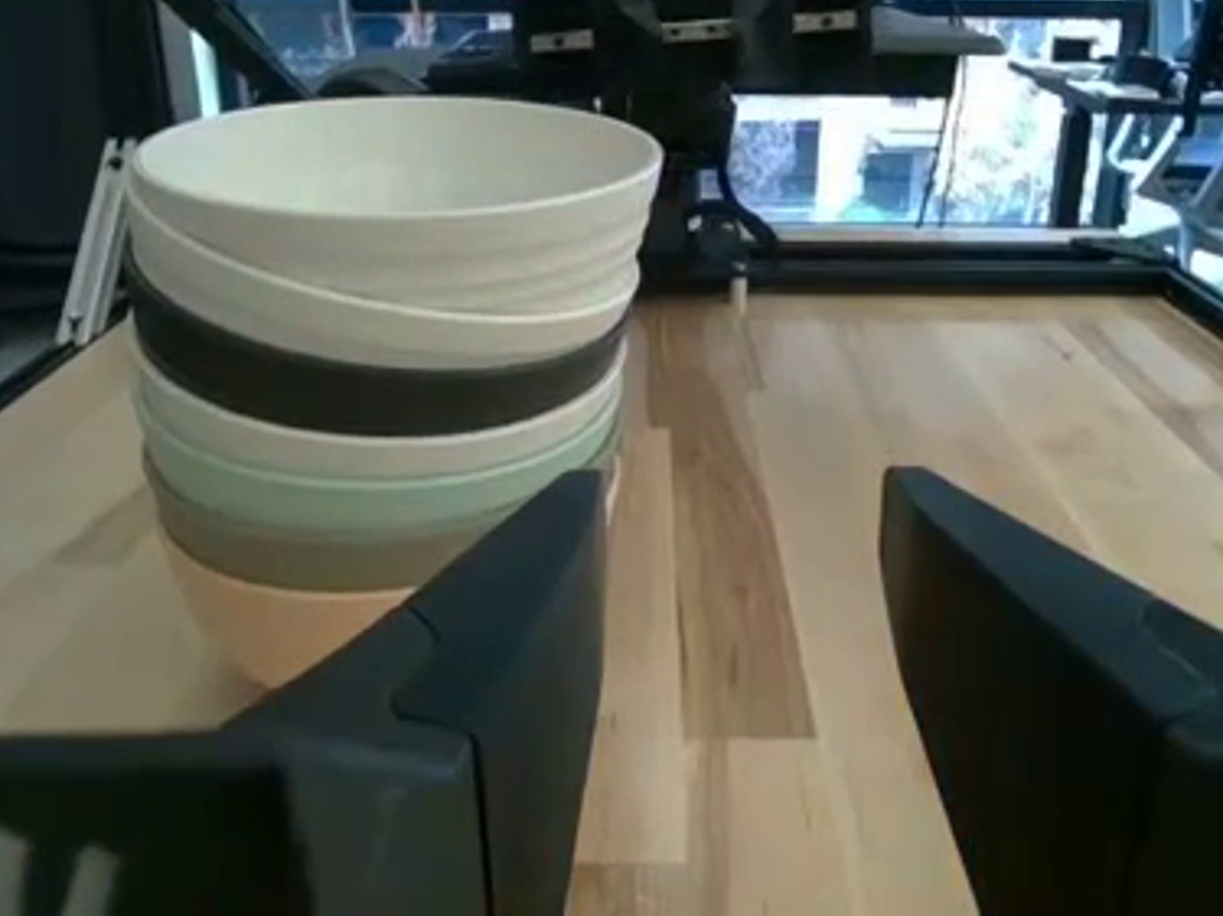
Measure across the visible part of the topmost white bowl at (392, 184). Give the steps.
True span ~ 13.0 cm
Opposite edges: (138, 200), (650, 200)
Span in the image = 650 - 138 = 512 px
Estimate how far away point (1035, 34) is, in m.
3.610
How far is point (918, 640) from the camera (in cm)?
9.4
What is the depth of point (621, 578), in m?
0.433
